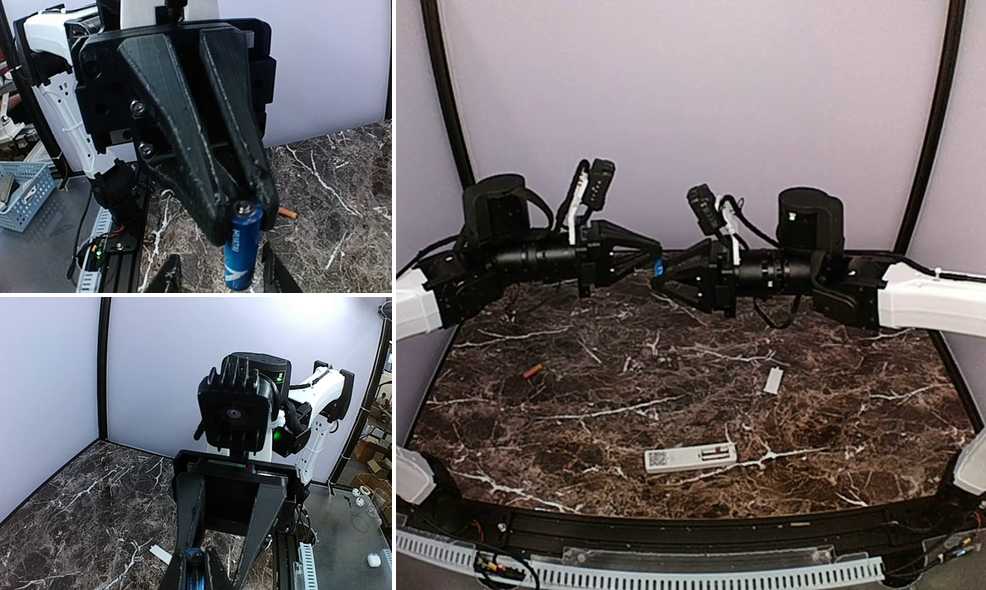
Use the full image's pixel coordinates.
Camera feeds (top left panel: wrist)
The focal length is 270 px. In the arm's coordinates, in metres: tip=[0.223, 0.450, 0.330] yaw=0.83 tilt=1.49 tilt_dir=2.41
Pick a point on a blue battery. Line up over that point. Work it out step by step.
Blue battery: pixel (244, 248)
Spot straight below the gripper: (222, 265)
Offset right in the picture ≈ 0.009 m
Offset up in the picture ≈ -0.010 m, ignoring height (the point only appears above the landing spot because of the viewpoint)
Picture right, in the arm's axes = (cos(yaw), sin(yaw)) = (cos(0.83), sin(0.83)) = (0.675, 0.738)
Picture up, in the arm's axes = (-sin(yaw), cos(yaw)) = (-0.738, 0.675)
Move = offset right * picture right + offset up * picture up = 0.009 * (0.675, 0.738) + (-0.010) * (-0.738, 0.675) = (0.013, 0.000) m
New position = tip + move = (0.223, 0.450) + (0.013, 0.000) = (0.236, 0.450) m
Length of the move = sqrt(0.013^2 + 0.000^2) = 0.013 m
Already lined up (within 0.02 m)? 0.013 < 0.02, so yes
